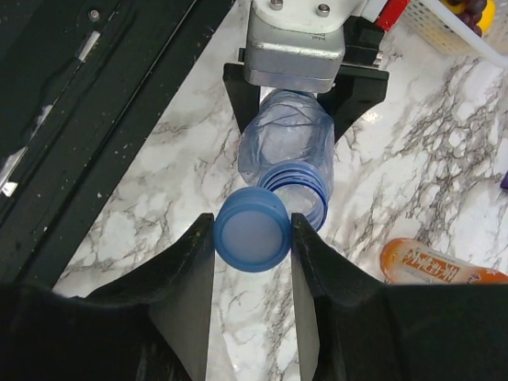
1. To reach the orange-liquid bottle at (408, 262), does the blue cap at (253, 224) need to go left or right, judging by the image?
right
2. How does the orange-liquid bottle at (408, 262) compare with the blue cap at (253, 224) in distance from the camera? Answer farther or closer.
farther
